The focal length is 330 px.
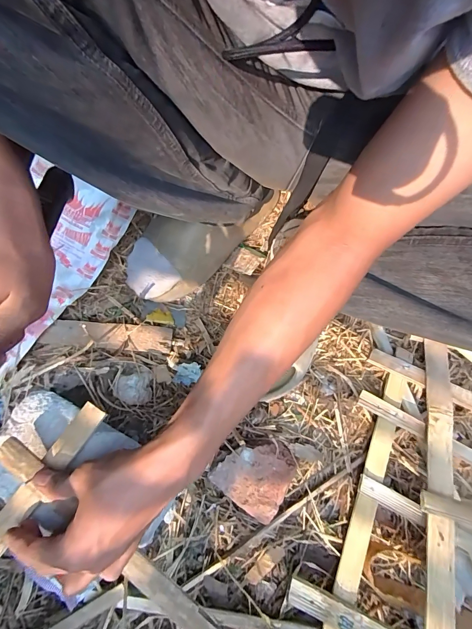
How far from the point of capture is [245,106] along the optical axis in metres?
0.285

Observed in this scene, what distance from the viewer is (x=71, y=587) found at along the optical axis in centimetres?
26.9

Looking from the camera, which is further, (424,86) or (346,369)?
(346,369)

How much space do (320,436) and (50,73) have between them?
41.8 centimetres

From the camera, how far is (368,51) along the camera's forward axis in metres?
0.160

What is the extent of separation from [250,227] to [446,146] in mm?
336

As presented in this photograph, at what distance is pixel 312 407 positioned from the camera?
0.420 m

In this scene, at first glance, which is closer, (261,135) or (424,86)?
(424,86)

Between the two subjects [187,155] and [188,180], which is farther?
[188,180]

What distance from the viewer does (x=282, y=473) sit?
0.367m

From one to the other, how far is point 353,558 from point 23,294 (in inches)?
15.34

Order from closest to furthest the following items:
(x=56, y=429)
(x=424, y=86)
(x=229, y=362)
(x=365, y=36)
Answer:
1. (x=365, y=36)
2. (x=424, y=86)
3. (x=229, y=362)
4. (x=56, y=429)

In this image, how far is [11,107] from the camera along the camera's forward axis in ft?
0.650

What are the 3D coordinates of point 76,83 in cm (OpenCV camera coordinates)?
(-9.1, -13.2, 18.9)

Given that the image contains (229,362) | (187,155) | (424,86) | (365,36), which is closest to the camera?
(365,36)

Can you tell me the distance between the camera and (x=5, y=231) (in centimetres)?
21.3

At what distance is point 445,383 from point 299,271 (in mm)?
267

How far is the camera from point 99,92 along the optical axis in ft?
0.660

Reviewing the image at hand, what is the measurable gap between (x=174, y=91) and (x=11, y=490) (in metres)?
0.392

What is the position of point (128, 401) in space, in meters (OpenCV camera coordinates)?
(-0.131, 0.106, 0.402)

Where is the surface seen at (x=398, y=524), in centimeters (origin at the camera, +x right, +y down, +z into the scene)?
(18.5, 23.8, 37.4)

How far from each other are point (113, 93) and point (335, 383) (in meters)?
0.385

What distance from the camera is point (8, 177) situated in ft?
0.737
